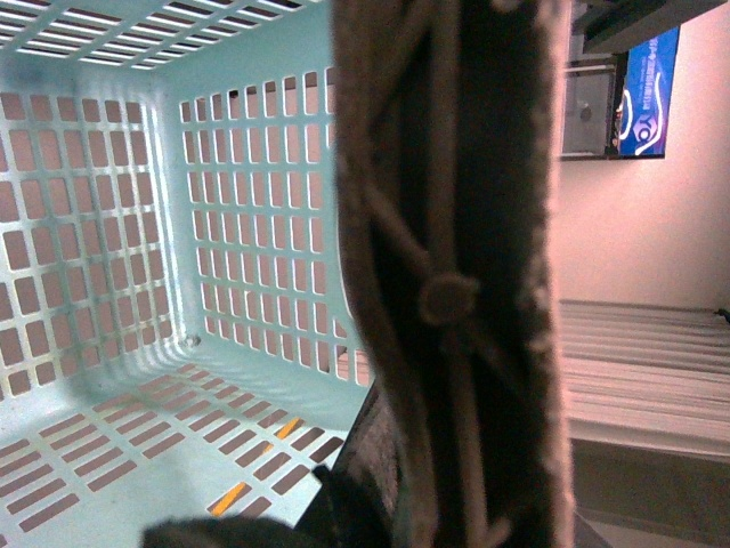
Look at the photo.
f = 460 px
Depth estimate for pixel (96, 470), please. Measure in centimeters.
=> 24.6 centimetres
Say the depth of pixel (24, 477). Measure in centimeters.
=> 24.3 centimetres
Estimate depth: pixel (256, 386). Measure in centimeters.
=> 31.3 centimetres
